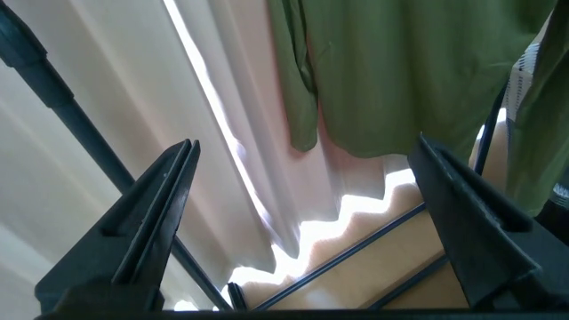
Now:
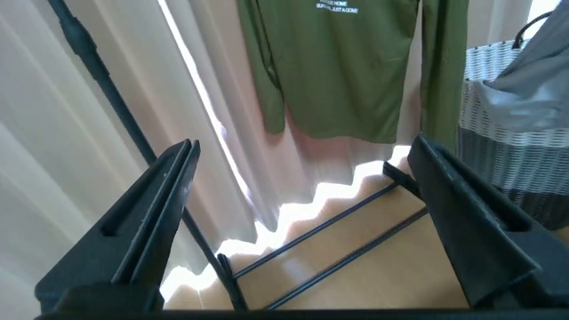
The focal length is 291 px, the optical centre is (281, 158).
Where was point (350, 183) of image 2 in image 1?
[382, 196]
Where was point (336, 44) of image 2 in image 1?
[409, 39]
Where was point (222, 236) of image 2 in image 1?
[233, 263]
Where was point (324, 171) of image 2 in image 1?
[350, 181]
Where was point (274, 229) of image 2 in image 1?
[296, 255]
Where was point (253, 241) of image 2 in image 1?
[271, 270]
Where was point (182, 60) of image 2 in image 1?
[187, 57]
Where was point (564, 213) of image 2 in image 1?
out of view
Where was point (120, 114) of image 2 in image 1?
[96, 154]
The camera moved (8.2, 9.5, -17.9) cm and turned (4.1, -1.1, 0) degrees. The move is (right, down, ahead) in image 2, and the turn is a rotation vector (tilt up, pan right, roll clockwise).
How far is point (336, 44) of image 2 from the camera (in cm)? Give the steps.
Same point in image 1: (409, 39)
Lens distortion: small
With the camera's turn undone = (409, 39) rotated by (-4.1, 1.1, 0) degrees = (412, 62)
Shift in x = 412 - 336 = 76 px
Pixels from centre = 412 - 281 = 131 px
Depth = (focal length * move right - pixels from centre * move ahead) / shift = (291 * 8.2 - 131 * (-17.9)) / 76 = (2386.2 - (-2344.9)) / 76 = 4731.1 / 76 = 62.3 cm
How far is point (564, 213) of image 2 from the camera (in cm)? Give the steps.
Same point in image 1: out of view, so can't triangulate
Depth ≈ 76.5 cm
